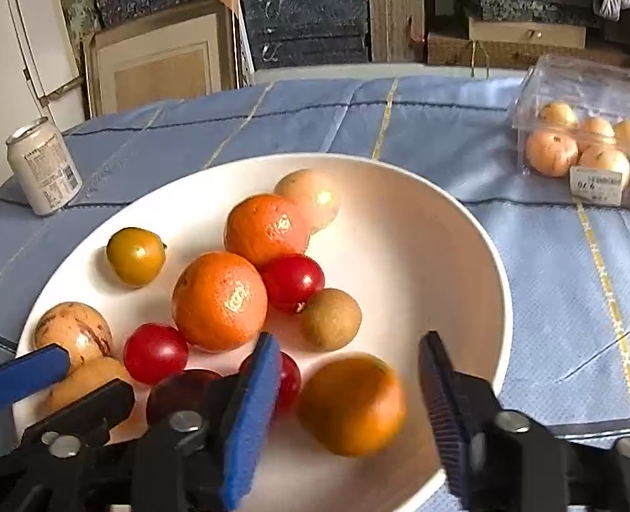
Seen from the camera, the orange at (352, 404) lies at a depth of 135 millimetres.
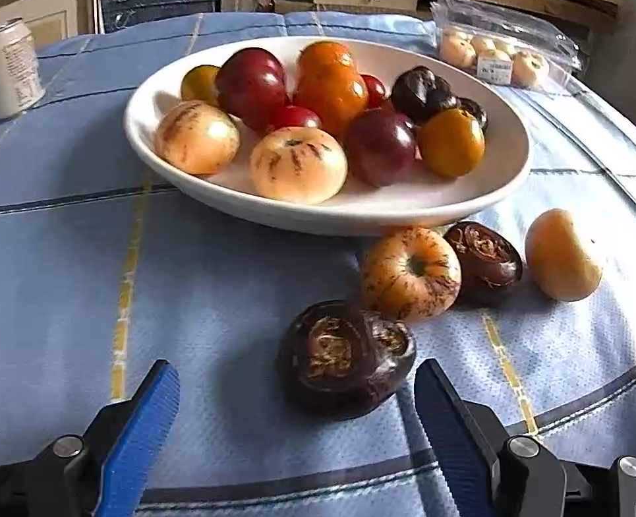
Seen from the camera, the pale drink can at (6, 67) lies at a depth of 250 millimetres.
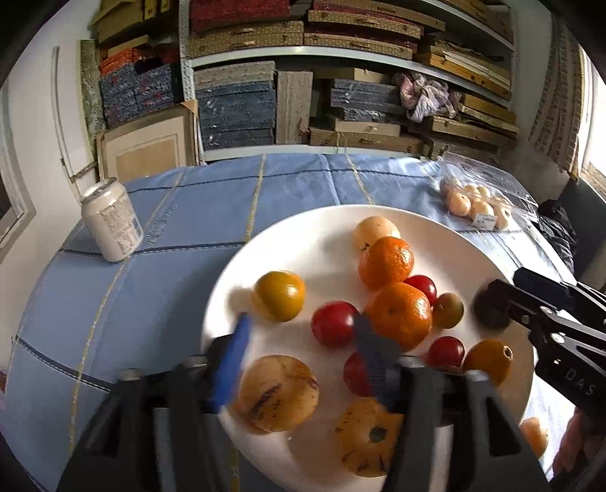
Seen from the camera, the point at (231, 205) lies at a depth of 297 millimetres.
